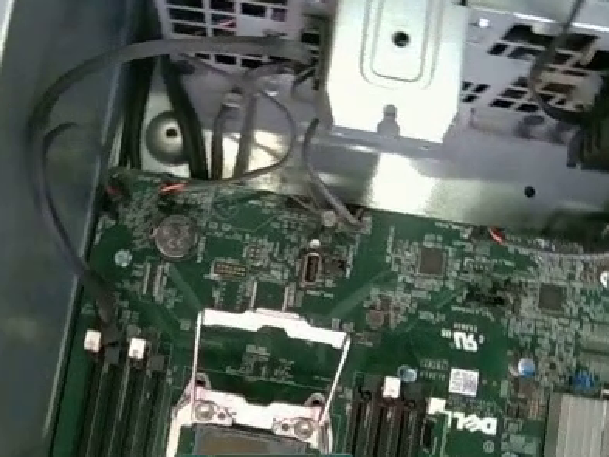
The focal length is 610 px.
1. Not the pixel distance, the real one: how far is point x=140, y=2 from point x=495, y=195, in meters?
0.21 m
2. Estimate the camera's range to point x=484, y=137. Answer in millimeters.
331 mm
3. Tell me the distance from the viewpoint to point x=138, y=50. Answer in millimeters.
212 mm
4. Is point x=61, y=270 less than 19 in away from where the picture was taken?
yes
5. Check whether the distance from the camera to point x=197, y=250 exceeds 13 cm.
yes
